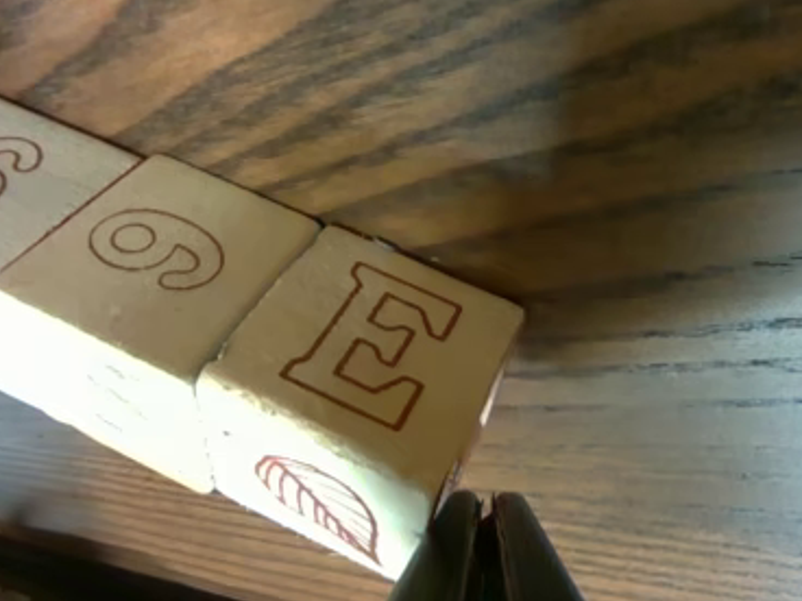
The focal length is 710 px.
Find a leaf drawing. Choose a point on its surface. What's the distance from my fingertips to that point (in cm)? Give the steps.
Where the fingertips would meet: at (480, 530), depth ~ 9.5 cm
Leaf drawing: at (317, 495), depth ~ 8.5 cm
Ahead = object depth - fingertip depth = 8.5 - 9.5 = -1.0 cm
Right of the fingertips ~ -2.0 cm
Down from the fingertips ~ -0.8 cm
Straight-line distance = sqrt(ahead**2 + right**2 + down**2) = sqrt((-1.0)**2 + (-2.0)**2 + (-0.8)**2) = 2.4 cm
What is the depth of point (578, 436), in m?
0.114
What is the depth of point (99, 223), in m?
0.093
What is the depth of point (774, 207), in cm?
7.4
